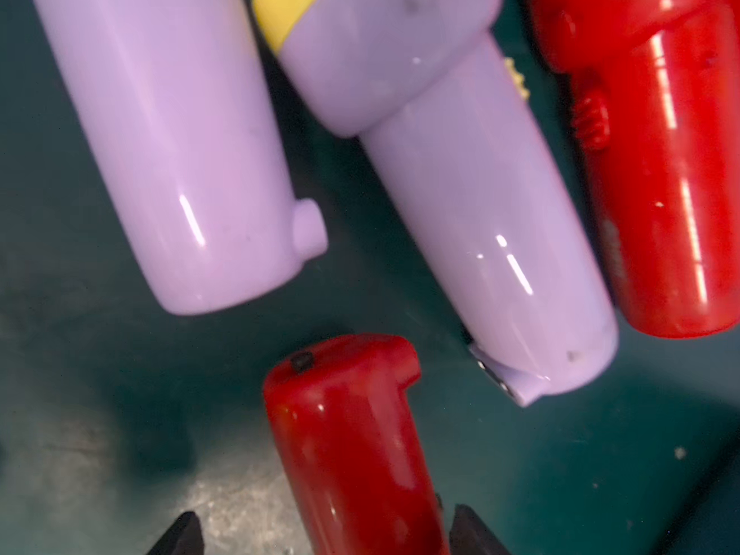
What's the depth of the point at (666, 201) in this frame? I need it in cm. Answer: roughly 11.4 centimetres
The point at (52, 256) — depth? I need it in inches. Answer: roughly 3.3 inches
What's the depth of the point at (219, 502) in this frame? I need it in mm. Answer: roughly 105 millimetres
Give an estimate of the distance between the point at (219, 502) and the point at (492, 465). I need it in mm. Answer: roughly 97 millimetres
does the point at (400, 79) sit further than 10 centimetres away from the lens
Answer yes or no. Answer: no
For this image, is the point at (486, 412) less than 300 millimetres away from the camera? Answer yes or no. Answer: yes
